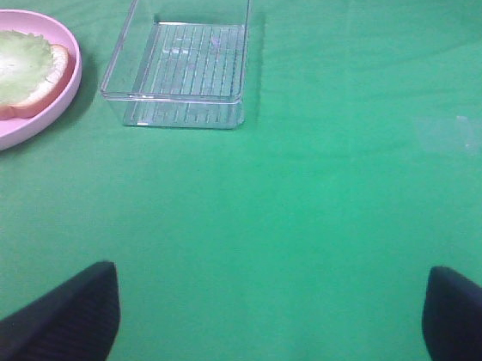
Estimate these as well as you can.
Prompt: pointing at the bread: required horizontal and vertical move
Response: left: 21.7 cm / up: 0.4 cm

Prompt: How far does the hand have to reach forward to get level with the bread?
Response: 33.4 cm

